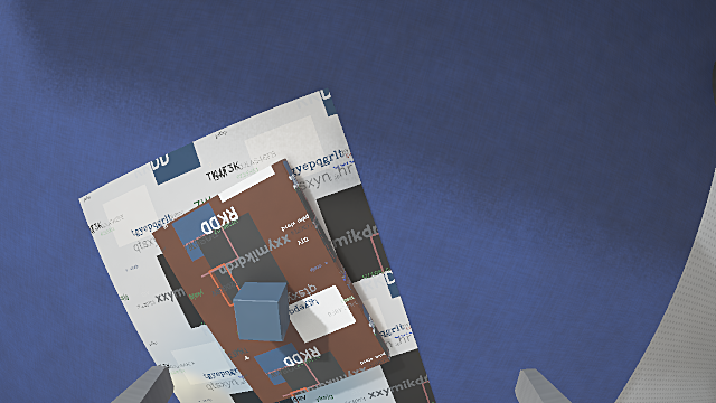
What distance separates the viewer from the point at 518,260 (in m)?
0.299

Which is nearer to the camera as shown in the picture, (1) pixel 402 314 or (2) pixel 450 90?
(2) pixel 450 90

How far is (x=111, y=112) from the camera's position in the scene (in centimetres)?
27.2

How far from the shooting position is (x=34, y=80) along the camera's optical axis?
0.862 ft

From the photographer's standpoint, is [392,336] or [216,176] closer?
[216,176]

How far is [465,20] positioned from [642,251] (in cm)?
29.0

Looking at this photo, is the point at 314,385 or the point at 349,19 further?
the point at 314,385

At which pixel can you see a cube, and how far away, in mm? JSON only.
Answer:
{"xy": [262, 311], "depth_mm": 248}

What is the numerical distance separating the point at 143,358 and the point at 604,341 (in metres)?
0.496

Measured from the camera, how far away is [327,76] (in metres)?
0.270

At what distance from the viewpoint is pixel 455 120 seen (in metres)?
0.277

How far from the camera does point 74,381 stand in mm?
328

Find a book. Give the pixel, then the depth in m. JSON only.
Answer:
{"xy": [273, 251], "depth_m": 0.276}

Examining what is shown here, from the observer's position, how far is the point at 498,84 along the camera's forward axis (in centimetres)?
27.2

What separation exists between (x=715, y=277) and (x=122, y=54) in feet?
6.885

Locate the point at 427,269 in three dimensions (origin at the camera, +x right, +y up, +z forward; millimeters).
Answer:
(58, -56, 299)

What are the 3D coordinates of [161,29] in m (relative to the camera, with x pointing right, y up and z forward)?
(-0.168, 0.147, 0.260)

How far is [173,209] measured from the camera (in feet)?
0.942

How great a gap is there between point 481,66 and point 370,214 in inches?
5.86
